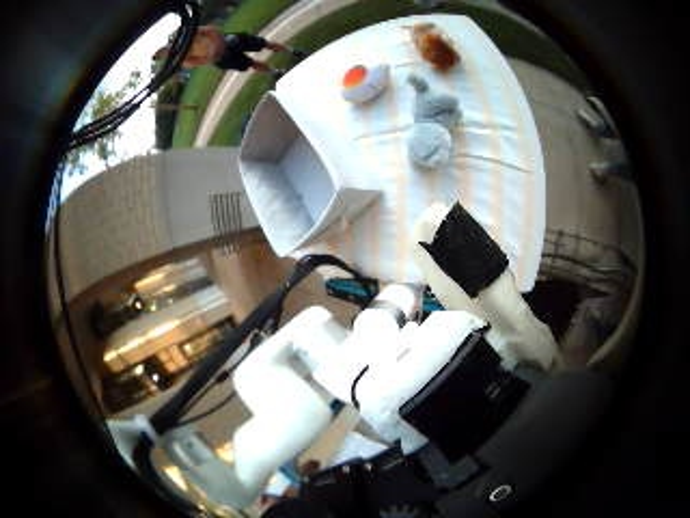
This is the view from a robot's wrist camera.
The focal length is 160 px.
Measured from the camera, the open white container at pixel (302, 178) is 45.2 cm away.
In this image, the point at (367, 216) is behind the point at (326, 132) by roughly 10.2 cm.
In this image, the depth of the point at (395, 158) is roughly 30.1 cm.
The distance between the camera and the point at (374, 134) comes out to 30.9 cm.
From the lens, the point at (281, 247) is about 37.6 cm away.
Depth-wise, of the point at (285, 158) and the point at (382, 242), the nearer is the point at (382, 242).
